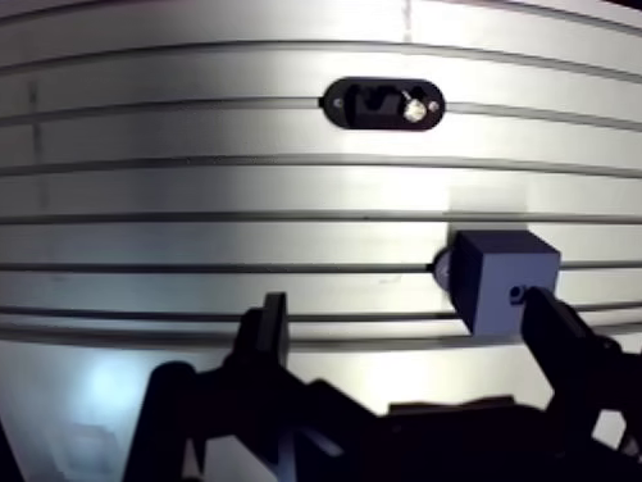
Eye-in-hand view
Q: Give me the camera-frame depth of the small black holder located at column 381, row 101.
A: roughly 15 in
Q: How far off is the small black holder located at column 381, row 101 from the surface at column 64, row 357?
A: roughly 16 in
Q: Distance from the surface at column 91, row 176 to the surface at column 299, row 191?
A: roughly 8 in
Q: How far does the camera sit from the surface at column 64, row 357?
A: roughly 18 in
